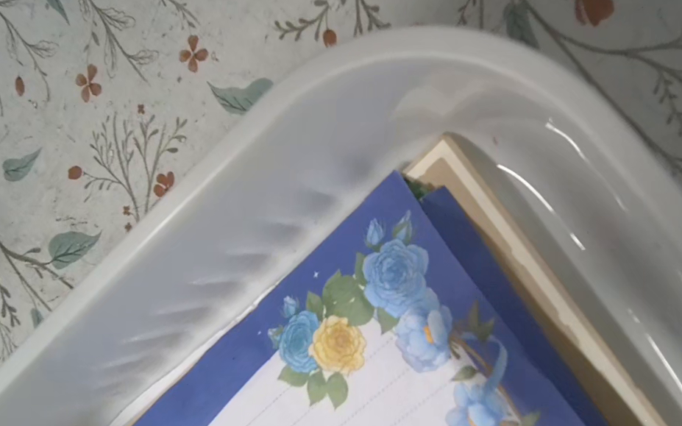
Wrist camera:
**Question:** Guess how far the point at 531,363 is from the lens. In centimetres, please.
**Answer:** The point at 531,363 has a depth from the camera of 13.2 centimetres.

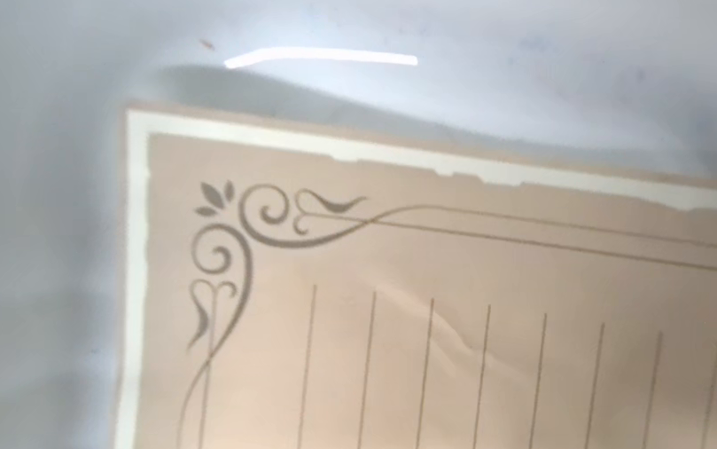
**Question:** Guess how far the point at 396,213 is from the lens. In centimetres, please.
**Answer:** The point at 396,213 has a depth from the camera of 12.4 centimetres.

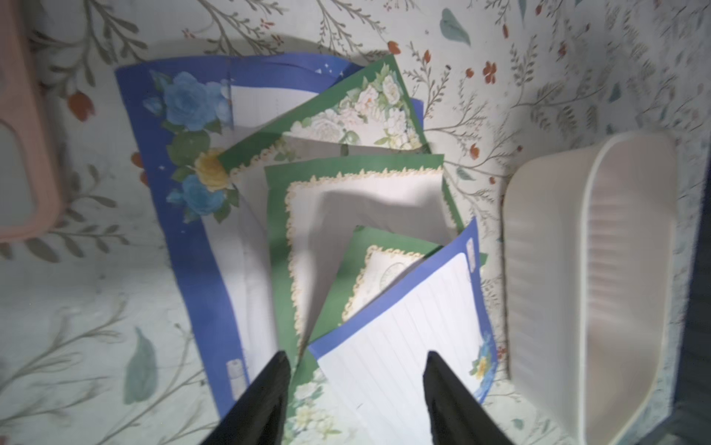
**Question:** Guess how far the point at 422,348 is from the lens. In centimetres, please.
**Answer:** The point at 422,348 has a depth from the camera of 16.6 centimetres.

